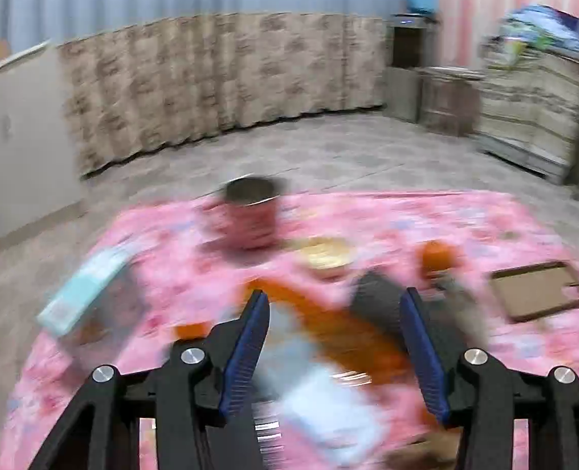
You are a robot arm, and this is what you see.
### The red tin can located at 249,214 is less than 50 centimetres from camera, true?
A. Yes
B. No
A

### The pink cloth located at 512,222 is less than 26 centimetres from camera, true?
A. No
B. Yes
A

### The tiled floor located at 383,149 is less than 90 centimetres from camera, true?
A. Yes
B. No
B

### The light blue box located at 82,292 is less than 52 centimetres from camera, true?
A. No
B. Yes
B

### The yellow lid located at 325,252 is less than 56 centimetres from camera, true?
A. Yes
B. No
A

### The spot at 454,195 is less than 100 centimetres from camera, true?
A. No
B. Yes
B

